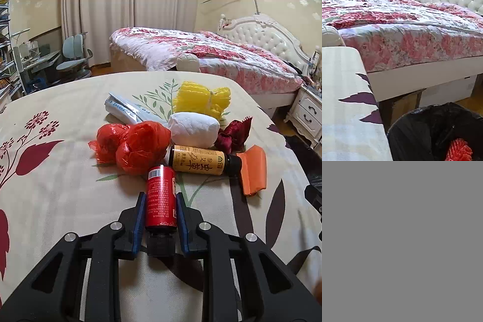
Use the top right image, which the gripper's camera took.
**How far away does the point at 340,52 sit from the point where this was shot? Use mm.**
372 mm.

**Tell me how far into the scene the bed near 399,30 sits, measured from the camera. Use mm.**
786 mm.

**So how far away from us is the point at 371,28 in this picture? Use mm.**
715 mm.

**Given the point at 470,112 and the point at 387,122, return the one closer to the camera.**
The point at 470,112.

